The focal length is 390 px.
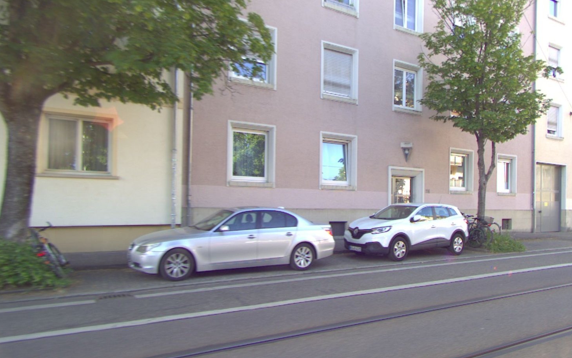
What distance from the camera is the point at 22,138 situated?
24.7ft

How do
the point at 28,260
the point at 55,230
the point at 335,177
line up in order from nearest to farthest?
the point at 28,260 → the point at 55,230 → the point at 335,177

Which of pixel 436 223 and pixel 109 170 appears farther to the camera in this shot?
pixel 436 223

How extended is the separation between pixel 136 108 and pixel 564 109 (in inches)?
903

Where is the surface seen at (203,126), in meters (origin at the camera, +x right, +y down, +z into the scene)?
(-2.48, -1.52, 12.01)

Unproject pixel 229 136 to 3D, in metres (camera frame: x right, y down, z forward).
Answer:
(-1.80, -1.30, 12.66)

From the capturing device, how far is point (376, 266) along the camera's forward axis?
891 cm

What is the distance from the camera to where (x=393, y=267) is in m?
8.72

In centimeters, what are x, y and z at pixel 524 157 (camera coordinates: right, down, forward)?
(1261, -110, 1963)

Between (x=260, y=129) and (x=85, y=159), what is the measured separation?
5.21m

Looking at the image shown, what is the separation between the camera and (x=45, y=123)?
1060 centimetres

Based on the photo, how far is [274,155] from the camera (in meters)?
13.1

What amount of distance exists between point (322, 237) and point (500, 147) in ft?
45.4

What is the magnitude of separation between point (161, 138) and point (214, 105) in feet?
6.36

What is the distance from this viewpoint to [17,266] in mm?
7008

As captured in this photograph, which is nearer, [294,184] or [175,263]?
[175,263]

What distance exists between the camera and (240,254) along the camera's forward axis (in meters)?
8.56

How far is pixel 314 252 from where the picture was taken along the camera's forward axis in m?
9.38

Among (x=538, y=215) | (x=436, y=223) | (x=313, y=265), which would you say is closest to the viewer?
(x=313, y=265)

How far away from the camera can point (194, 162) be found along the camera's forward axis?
1187 centimetres

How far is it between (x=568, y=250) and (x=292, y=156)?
369 inches

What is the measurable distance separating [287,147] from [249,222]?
15.3ft

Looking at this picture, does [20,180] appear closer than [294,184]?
Yes
